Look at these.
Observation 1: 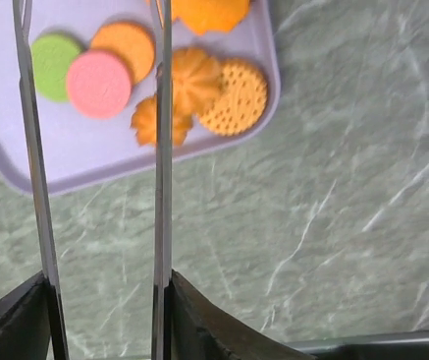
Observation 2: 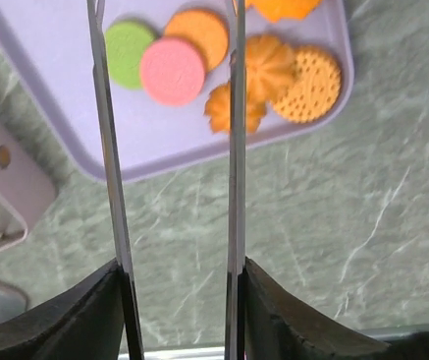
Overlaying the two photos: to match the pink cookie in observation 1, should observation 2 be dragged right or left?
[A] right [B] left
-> [B]
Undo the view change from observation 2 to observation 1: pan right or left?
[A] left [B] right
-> [A]
